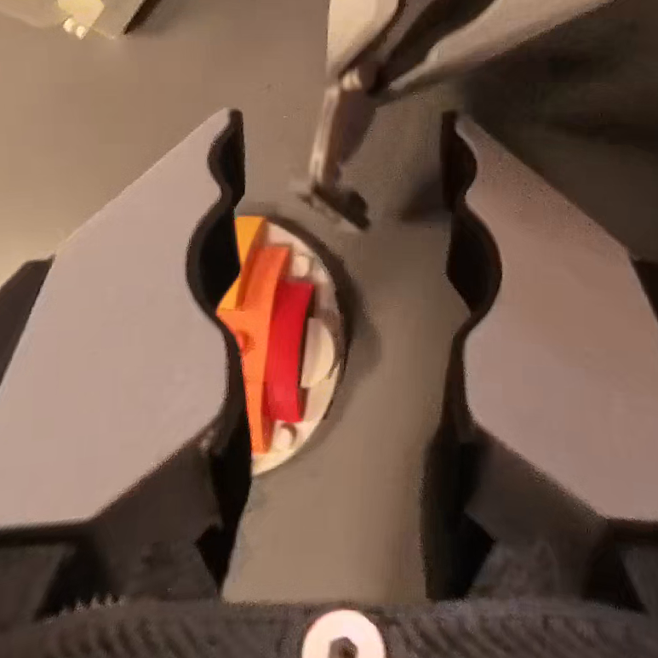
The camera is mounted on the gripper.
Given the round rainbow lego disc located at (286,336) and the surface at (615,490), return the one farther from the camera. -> The round rainbow lego disc located at (286,336).
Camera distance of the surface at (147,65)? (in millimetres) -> 198 mm.
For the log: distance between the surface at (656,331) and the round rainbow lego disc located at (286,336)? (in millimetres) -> 95 mm.
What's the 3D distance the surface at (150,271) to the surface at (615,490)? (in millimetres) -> 61 mm.
